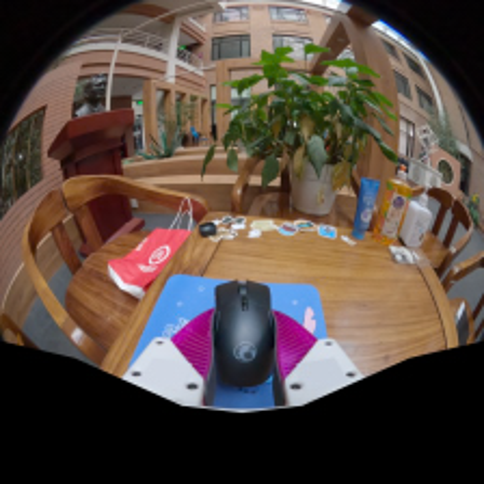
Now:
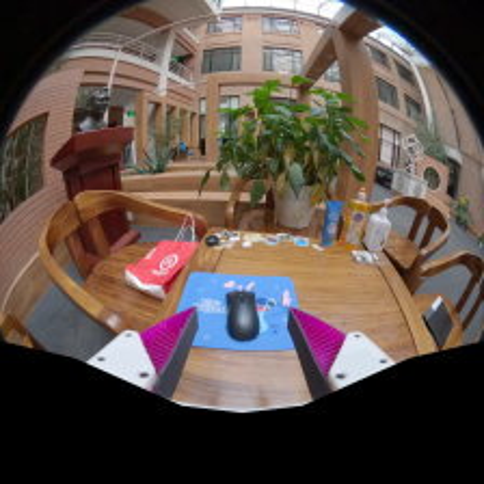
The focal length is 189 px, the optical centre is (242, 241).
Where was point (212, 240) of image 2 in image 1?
[208, 229]
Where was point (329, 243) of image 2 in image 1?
[362, 234]
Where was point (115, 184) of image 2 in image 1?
[115, 170]
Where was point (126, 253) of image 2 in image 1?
[118, 244]
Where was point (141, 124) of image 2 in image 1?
[150, 111]
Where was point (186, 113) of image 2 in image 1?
[197, 99]
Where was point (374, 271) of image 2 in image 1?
[416, 274]
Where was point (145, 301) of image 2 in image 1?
[128, 303]
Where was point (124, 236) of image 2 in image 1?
[126, 224]
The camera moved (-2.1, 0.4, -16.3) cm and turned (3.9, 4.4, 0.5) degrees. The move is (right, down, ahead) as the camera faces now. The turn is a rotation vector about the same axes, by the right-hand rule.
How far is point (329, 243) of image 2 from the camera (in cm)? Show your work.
Same point in image 1: (362, 234)
Lens distortion: too large to triangulate
Depth: about 61.3 cm
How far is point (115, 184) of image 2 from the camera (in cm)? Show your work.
Same point in image 1: (115, 170)
Lens distortion: too large to triangulate
Depth: about 128.6 cm
